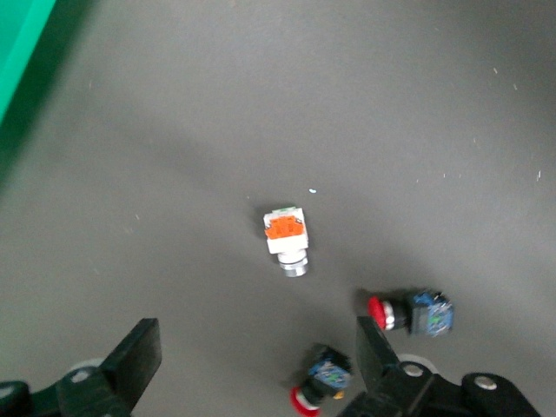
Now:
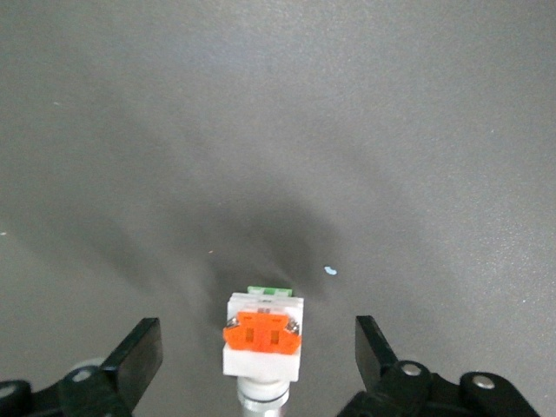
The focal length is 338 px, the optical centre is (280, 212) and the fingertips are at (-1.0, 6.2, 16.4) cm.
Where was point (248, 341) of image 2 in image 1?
[278, 233]
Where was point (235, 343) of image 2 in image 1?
[272, 236]
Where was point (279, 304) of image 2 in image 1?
[289, 213]
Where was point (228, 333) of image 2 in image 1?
[267, 231]
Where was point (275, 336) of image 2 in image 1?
[290, 227]
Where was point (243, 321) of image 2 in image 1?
[273, 224]
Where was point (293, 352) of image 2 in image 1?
[301, 232]
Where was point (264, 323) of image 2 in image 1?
[283, 222]
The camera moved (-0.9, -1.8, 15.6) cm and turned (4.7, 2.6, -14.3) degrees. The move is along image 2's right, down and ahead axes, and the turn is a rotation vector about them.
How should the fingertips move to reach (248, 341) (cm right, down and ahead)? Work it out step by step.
Match in image 1: (278, 233)
Lens distortion: small
With the camera's turn undone = (278, 233) rotated by (-4.7, -2.6, 14.3) degrees = (254, 258)
Parallax in y = 258 - 341 = -83 px
Pixels from centre = 258 - 212 = 46 px
Depth = (focal length * move down - pixels from centre * move ahead) / parallax = (338 * (-1.8) - 46 * 15.6) / (-83) = (-608.4 - 717.6) / (-83) = -1326 / (-83) = 16.0 cm
Right of the camera = (x - centre x) * depth / focal length = (248 - 280) * 16.0 / 338 = -1.5 cm
Down from the camera = (y - centre y) * depth / focal length = (341 - 212) * 16.0 / 338 = 6.1 cm
Offset = (right, down, depth) - fingertips = (-1.5, 6.1, 16.0) - (-1.0, 6.2, 16.4) = (-0.5, -0.1, -0.4) cm
Would the fingertips close on that exact spot? yes
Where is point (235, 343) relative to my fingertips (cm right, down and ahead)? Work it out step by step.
Match in image 1: (272, 236)
Lens distortion: small
With the camera's turn undone = (272, 236) rotated by (-4.7, -2.6, 14.3) degrees = (247, 259)
Parallax in y = 259 - 343 = -84 px
Pixels from centre = 259 - 212 = 47 px
Depth = (focal length * move down - pixels from centre * move ahead) / parallax = (338 * (-1.8) - 47 * 15.6) / (-84) = (-608.4 - 733.2) / (-84) = -1341.6 / (-84) = 16.0 cm
Right of the camera = (x - centre x) * depth / focal length = (235 - 280) * 16.0 / 338 = -2.1 cm
Down from the camera = (y - centre y) * depth / focal length = (343 - 212) * 16.0 / 338 = 6.2 cm
Offset = (right, down, depth) - fingertips = (-2.1, 6.2, 16.0) - (-1.0, 6.2, 16.4) = (-1.1, 0.0, -0.4) cm
Would the fingertips close on that exact spot? yes
